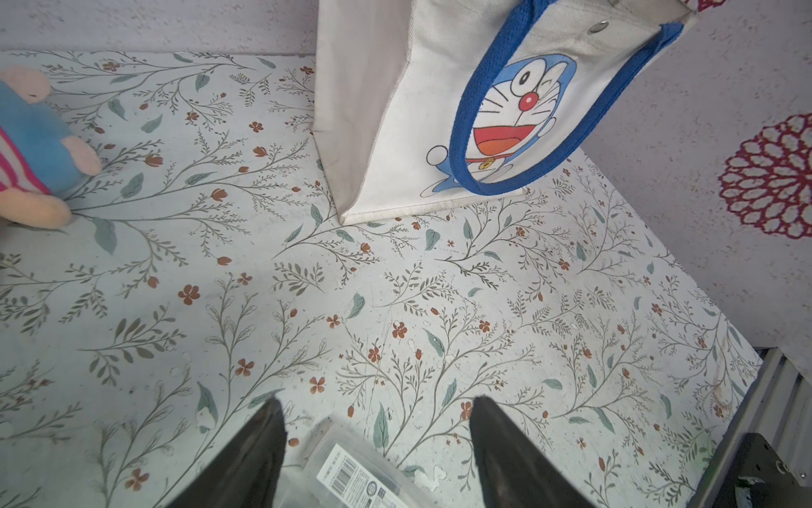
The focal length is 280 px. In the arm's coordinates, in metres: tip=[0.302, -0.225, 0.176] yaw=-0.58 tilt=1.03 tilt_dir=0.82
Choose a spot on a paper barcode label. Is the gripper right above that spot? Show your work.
Paper barcode label: at (345, 477)
Spot straight below the gripper: (329, 424)
Offset right in the picture ≈ 0.013 m
Offset up in the picture ≈ -0.032 m
Picture right, in the arm's axes = (cos(yaw), sin(yaw)) = (cos(-0.58), sin(-0.58)) = (0.836, -0.548)
Picture up, in the arm's axes = (-sin(yaw), cos(yaw)) = (0.548, 0.836)
Move = offset right * picture right + offset up * picture up = 0.013 * (0.836, -0.548) + (-0.032) * (0.548, 0.836) = (-0.007, -0.034) m
New position = tip + move = (0.302, -0.225) + (-0.007, -0.034) = (0.295, -0.259) m
Length of the move = sqrt((-0.007)^2 + (-0.034)^2) = 0.035 m
Lined up (within 0.02 m)? 0.035 >= 0.02, so no
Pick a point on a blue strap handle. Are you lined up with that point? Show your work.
Blue strap handle: at (466, 115)
Spot straight below the gripper: (329, 424)
Offset right in the picture ≈ 0.068 m
Offset up in the picture ≈ 0.190 m
Picture right, in the arm's axes = (cos(yaw), sin(yaw)) = (cos(-0.58), sin(-0.58)) = (0.836, -0.548)
Picture up, in the arm's axes = (-sin(yaw), cos(yaw)) = (0.548, 0.836)
Move = offset right * picture right + offset up * picture up = 0.068 * (0.836, -0.548) + 0.190 * (0.548, 0.836) = (0.161, 0.122) m
New position = tip + move = (0.302, -0.225) + (0.161, 0.122) = (0.463, -0.103) m
Length of the move = sqrt(0.161^2 + 0.122^2) = 0.202 m
Lined up (within 0.02 m)? 0.202 >= 0.02, so no
